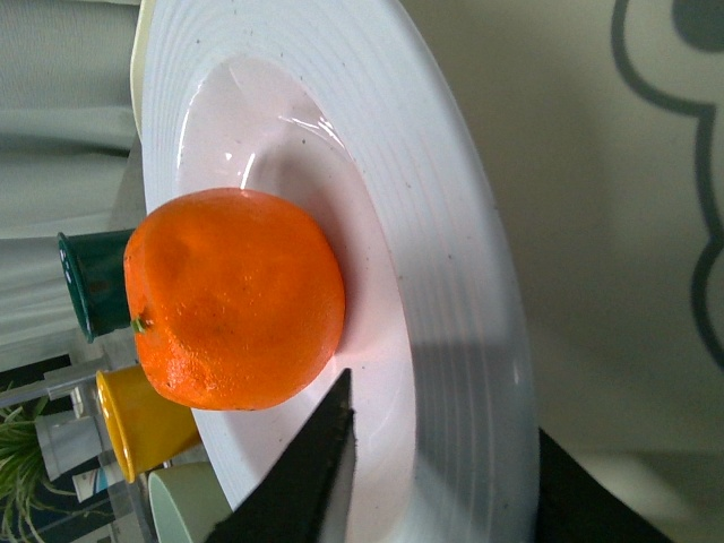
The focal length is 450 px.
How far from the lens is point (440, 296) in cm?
7.8

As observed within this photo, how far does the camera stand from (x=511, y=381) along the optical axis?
0.069 metres

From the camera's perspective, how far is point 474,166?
0.067 metres

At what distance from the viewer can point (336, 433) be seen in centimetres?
7.8

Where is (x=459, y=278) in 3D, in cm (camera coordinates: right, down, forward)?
(1.6, 0.0, 7.3)

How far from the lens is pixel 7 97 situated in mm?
271

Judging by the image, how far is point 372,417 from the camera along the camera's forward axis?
0.159 m

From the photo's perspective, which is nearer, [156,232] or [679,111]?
[679,111]

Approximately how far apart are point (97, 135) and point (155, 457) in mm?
261

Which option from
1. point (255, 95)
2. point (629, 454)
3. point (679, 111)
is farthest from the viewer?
point (255, 95)

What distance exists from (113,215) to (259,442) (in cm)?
40.2

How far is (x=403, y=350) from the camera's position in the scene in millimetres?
138

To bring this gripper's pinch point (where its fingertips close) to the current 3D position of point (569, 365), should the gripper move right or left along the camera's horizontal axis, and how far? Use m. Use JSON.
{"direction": "right", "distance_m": 0.040}

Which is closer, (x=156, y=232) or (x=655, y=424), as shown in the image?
(x=655, y=424)

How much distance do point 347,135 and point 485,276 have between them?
41 millimetres

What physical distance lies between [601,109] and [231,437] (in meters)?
0.192

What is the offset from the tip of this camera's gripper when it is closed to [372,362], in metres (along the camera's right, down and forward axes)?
(-0.004, 0.007, 0.055)

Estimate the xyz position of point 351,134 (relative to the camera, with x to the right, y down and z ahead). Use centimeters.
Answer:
(-0.2, -2.8, 8.8)

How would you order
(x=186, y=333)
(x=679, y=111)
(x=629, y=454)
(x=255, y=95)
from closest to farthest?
(x=679, y=111), (x=629, y=454), (x=186, y=333), (x=255, y=95)

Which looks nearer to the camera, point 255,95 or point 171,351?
point 171,351

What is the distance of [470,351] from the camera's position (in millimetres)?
75

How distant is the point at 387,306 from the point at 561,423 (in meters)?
0.060

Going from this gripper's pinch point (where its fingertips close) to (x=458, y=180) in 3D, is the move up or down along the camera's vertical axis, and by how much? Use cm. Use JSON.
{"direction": "up", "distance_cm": 3.7}

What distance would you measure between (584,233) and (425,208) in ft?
0.130

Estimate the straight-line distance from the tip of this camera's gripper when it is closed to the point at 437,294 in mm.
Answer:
30

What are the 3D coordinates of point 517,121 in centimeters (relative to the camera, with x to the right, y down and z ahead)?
(3.4, -3.5, 9.9)

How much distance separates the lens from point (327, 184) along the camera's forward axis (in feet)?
0.497
